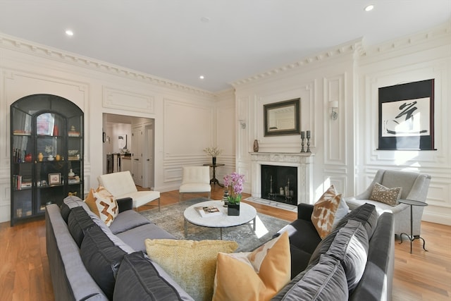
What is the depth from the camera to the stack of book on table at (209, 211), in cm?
262.6
